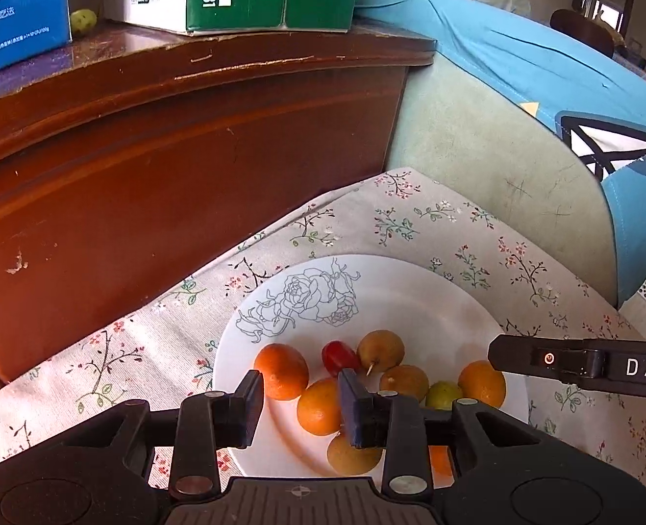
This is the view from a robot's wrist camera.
### What is the distance between pixel x=132, y=57 and pixel x=478, y=83, measured point to point, in cm?
roughly 31.4 cm

### At what distance from the camera does pixel x=199, y=15 appear, in cm?
roughly 15.0 cm

### Compare the depth of pixel x=478, y=83 and pixel x=119, y=106. Which is farther?
pixel x=478, y=83

### Where along the depth axis is pixel x=531, y=143, counting from the camera, in cm?
roughly 30.1 cm

### Distance of pixel x=132, y=57 from camera < 30 cm?
yes

### Give the depth of pixel x=264, y=337 relative to the camera. In cm, please.
roughly 22.4 cm

